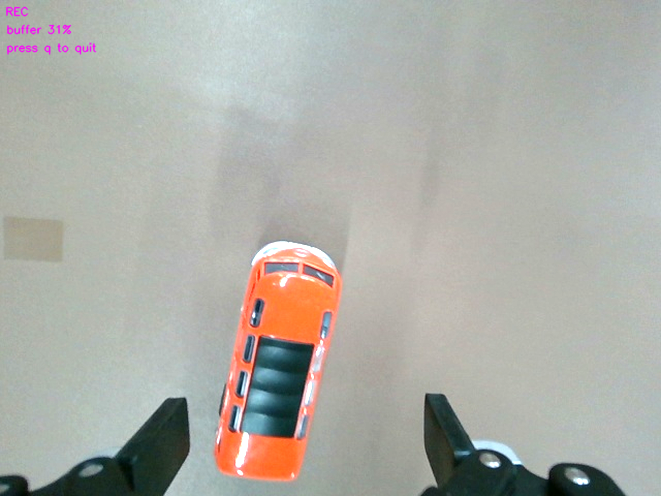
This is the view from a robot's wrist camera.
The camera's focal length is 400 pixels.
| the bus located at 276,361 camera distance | 20 centimetres |
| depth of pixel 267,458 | 20 centimetres |
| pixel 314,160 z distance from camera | 24 centimetres |
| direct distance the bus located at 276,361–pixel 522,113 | 22 centimetres |
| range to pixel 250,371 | 20 centimetres |
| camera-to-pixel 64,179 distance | 22 centimetres |
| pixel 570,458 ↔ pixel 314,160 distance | 28 centimetres |
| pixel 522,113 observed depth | 26 centimetres |
